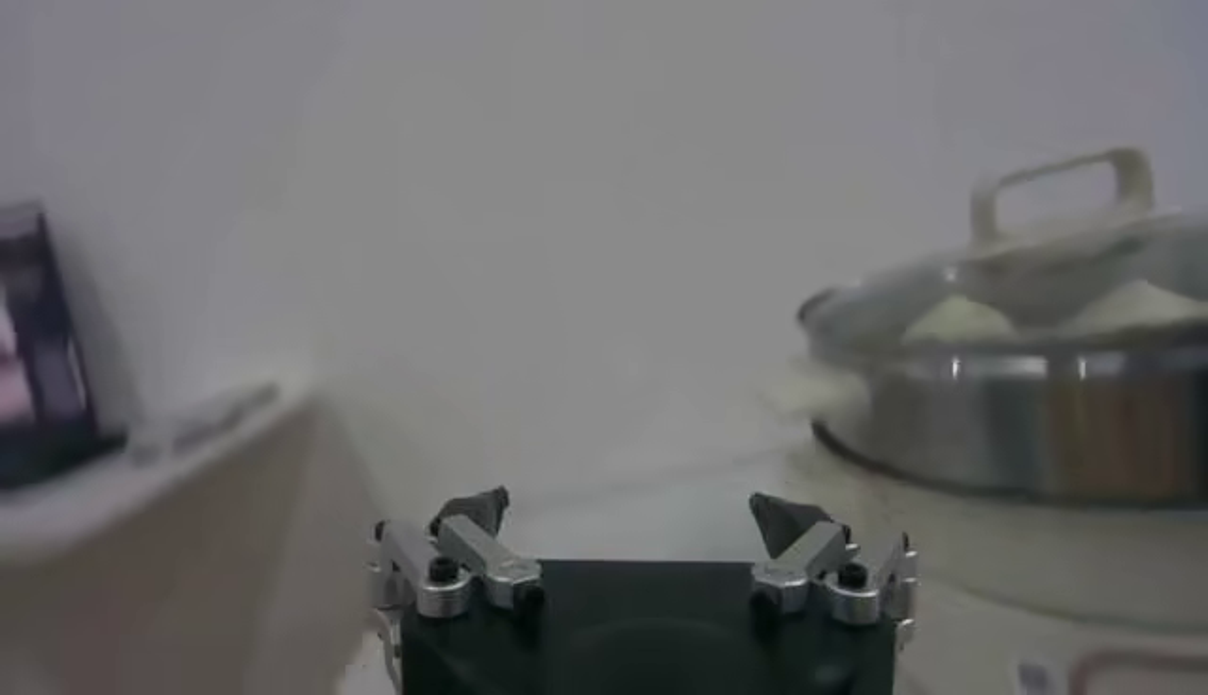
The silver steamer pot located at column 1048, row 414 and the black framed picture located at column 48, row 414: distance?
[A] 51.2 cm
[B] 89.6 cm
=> B
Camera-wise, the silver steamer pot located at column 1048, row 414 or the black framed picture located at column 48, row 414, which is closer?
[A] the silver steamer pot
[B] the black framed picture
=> A
